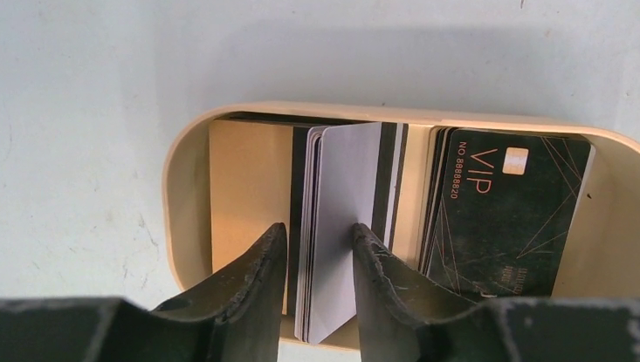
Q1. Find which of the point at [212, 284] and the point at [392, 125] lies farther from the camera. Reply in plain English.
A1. The point at [392, 125] is further away.

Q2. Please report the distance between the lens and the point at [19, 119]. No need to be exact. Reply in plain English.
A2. The camera is 21 cm from the point at [19, 119].

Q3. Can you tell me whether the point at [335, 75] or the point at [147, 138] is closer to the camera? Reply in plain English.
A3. the point at [335, 75]

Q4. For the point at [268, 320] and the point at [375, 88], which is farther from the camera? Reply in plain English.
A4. Probably the point at [375, 88].

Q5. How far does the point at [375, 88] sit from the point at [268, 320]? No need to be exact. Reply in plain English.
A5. Estimated: 12 cm.

